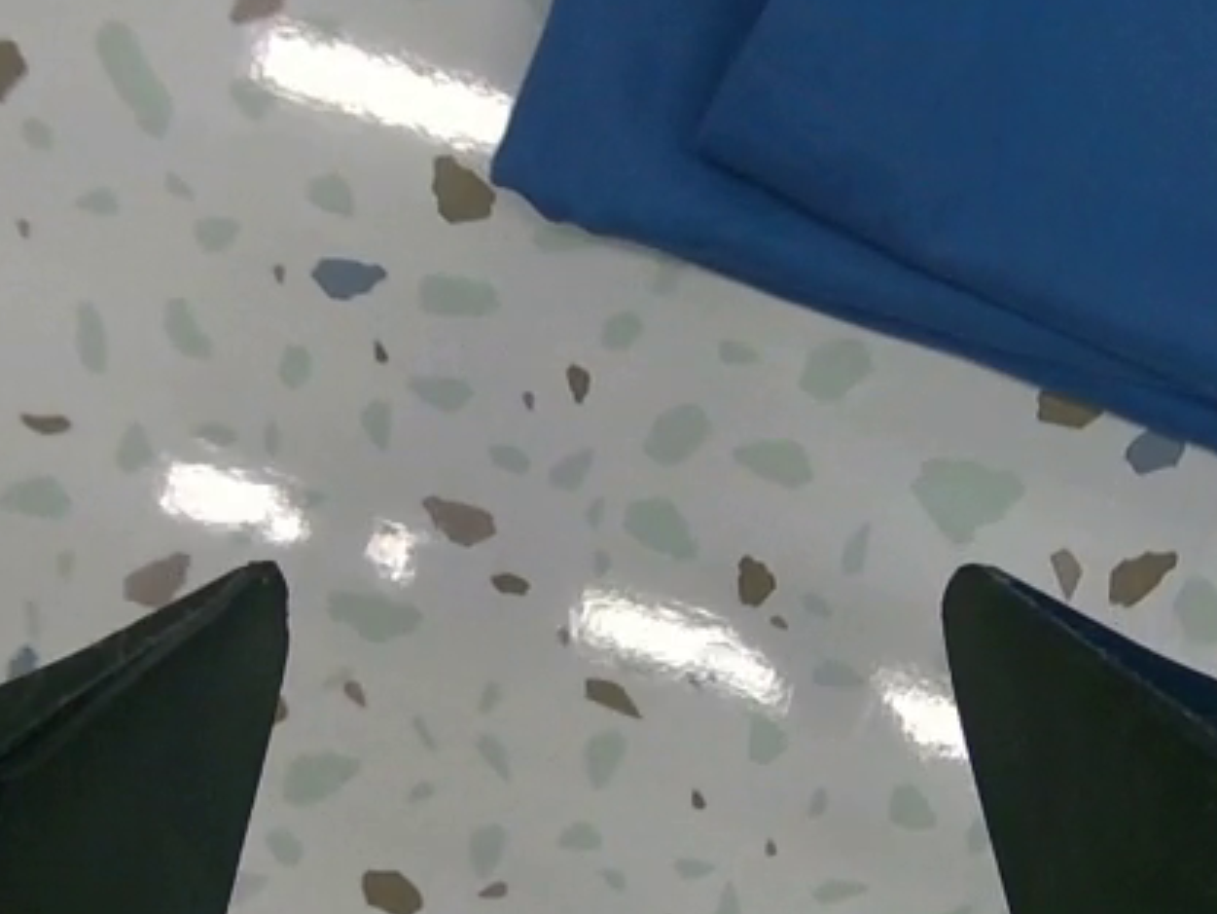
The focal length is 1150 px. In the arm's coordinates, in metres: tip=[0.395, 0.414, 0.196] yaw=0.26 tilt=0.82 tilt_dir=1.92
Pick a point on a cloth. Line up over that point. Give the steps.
Cloth: at (1098, 65)
Spot straight below the gripper: (673, 488)
Error right in the image ≈ 0.090 m
Error up in the image ≈ 0.093 m
Image right, in the arm's axes = (cos(yaw), sin(yaw)) = (cos(0.26), sin(0.26)) = (0.966, 0.257)
Image up, in the arm's axes = (-sin(yaw), cos(yaw)) = (-0.257, 0.966)
Move = error right * image right + error up * image up = 0.090 * (0.966, 0.257) + 0.093 * (-0.257, 0.966) = (0.063, 0.113) m
Goal = tip + move = (0.395, 0.414) + (0.063, 0.113) = (0.458, 0.527) m
Distance to move = sqrt(0.063^2 + 0.113^2) = 0.129 m
Lined up before the move (within 0.02 m)? 0.129 >= 0.02, so no
